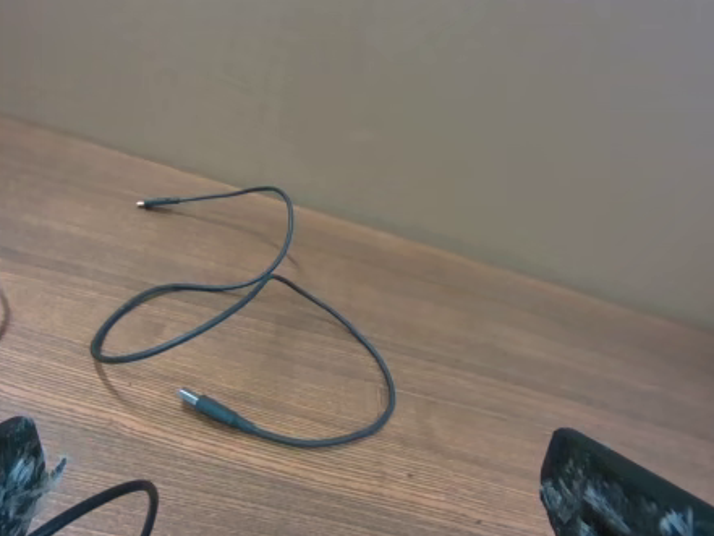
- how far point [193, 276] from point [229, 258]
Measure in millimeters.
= 49
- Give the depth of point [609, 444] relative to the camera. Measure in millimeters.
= 436
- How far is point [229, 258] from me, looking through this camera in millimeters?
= 472
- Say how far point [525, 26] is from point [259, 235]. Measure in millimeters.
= 345
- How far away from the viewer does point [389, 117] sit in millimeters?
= 592
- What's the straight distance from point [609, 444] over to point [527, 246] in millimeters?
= 289
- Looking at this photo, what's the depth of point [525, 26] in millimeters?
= 551
